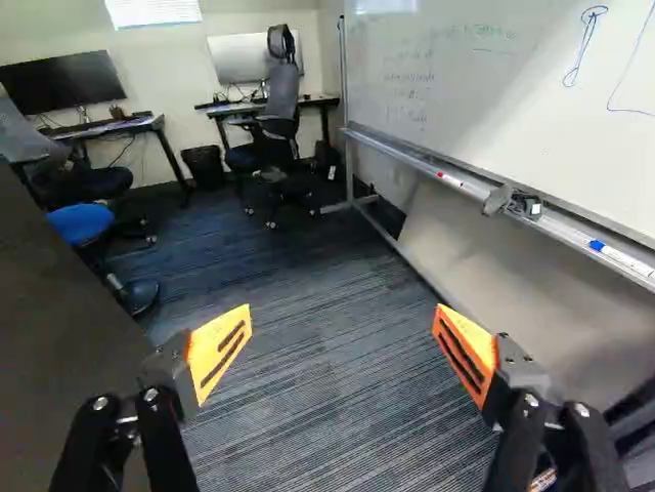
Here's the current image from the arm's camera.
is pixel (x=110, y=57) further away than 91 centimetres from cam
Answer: yes
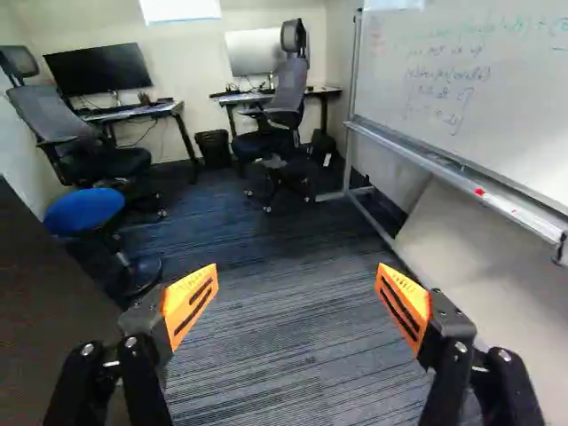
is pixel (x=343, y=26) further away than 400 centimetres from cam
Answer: no
